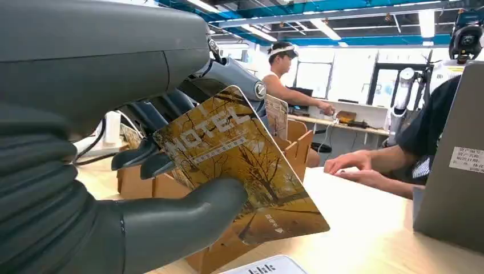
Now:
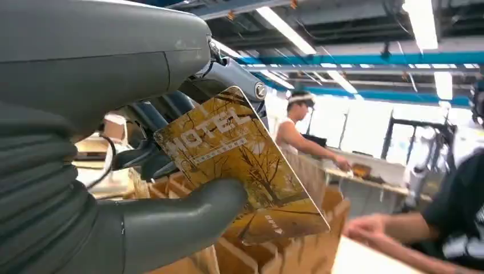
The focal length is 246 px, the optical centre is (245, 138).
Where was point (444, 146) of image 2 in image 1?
[423, 85]
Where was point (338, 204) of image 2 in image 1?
[302, 133]
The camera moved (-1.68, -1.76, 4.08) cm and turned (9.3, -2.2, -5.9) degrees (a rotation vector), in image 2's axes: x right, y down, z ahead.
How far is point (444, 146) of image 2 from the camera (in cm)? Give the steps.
Same point in image 1: (423, 85)
Lens distortion: small
Without the rotation = (423, 85) rotated by (-9.3, 2.2, 5.9) degrees = (437, 144)
Shift in x = 437 - 444 = -7 px, too small to triangulate
Estimated depth ~ 150.2 cm
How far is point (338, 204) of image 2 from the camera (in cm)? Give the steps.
Same point in image 1: (302, 133)
Lens distortion: small
Without the rotation = (302, 133) rotated by (-9.3, 2.2, 5.9) degrees = (311, 180)
Shift in x = 311 - 338 = -27 px
Pixels from centre = 311 - 245 = 66 px
Depth = (focal length * move right - pixels from centre * move ahead) / shift = (246 * (-1.68) - 66 * 4.08) / (-27) = (-413.28 - 269.28) / (-27) = -682.56 / (-27) = 25.3 cm
